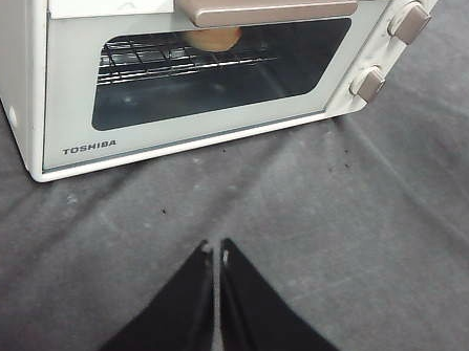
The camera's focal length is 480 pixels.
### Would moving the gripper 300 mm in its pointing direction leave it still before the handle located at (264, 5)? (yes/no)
no

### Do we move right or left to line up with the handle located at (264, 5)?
right

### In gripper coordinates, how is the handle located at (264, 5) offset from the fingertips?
29 mm right, 46 mm up, 191 mm forward

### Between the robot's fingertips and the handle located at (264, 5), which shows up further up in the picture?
the handle located at (264, 5)

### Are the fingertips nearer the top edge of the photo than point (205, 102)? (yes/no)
no

